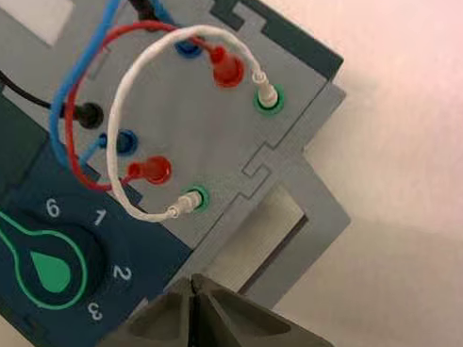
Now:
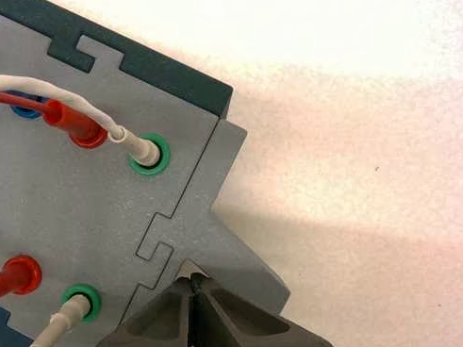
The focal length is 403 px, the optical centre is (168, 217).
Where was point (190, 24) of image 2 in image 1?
out of view
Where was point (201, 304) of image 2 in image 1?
on the gripper
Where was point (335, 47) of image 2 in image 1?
out of view
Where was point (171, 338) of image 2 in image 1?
on the gripper
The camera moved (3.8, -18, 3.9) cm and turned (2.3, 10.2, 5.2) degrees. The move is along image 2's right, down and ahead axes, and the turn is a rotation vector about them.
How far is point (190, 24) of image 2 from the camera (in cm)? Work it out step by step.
Match in image 1: out of view, so can't triangulate
Depth by eye ≈ 20.3 cm
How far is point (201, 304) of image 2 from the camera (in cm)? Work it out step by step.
Match in image 1: it moves with the camera, so can't triangulate
Depth by eye ≈ 11.6 cm
